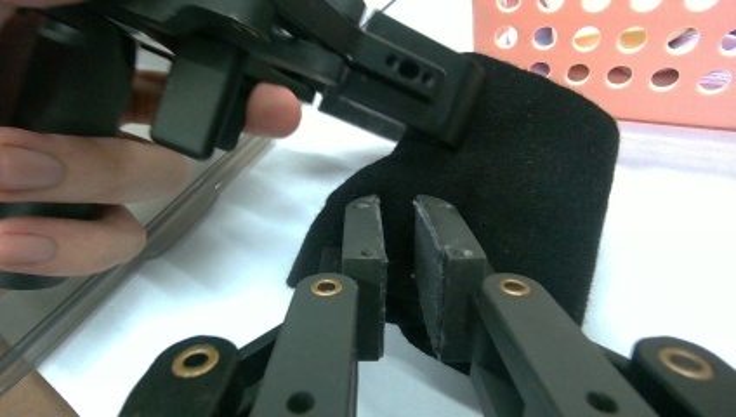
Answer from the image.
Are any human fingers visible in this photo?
Yes, some fingers can be seen on the left side.
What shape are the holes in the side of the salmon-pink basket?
The holes are round to oval.
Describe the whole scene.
A black piece of fabric lies on a white surface, with dark gripper jaws in front of it. A hand on the left holds another dark mechanical part near the fabric. A salmon-pink basket stands at the top right, and the edge of a clear container shows on the left.
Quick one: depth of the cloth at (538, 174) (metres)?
0.09
